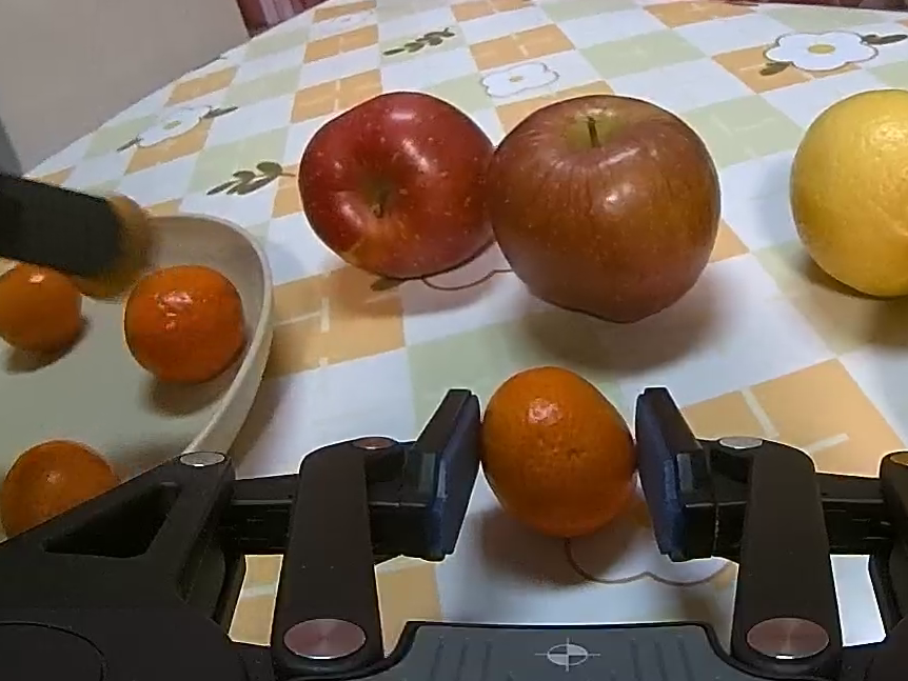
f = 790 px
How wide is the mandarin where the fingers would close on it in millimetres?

28 millimeters.

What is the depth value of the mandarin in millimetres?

140 millimeters.

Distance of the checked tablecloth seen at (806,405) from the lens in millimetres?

186 millimeters.

